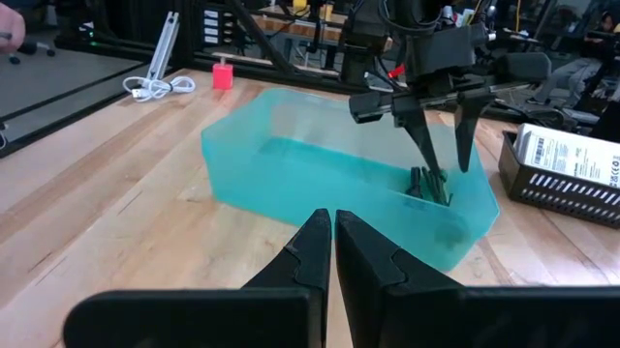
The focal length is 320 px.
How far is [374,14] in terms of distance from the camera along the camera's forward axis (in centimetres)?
57.8

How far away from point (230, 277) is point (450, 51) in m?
0.263

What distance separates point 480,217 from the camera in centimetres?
24.3

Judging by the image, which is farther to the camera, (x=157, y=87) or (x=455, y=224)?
(x=157, y=87)

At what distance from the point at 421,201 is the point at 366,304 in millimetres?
176

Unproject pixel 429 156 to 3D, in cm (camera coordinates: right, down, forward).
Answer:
(12.8, -1.7, 33.2)

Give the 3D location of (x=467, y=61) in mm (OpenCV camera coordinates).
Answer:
(137, -95, 270)

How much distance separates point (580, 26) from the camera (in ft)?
11.132

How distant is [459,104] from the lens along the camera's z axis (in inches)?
12.33

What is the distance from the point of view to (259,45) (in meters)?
0.641

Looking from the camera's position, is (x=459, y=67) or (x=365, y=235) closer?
(x=365, y=235)

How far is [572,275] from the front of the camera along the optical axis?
28.2 cm

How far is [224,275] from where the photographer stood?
0.762ft

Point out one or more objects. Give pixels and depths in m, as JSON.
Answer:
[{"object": "bin floor", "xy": [425, 186], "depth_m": 0.361}]

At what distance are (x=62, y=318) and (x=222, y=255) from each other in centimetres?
10.3

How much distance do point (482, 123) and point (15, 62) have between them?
12.993 feet

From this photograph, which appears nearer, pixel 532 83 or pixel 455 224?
pixel 455 224

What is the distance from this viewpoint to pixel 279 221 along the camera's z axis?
0.292 metres
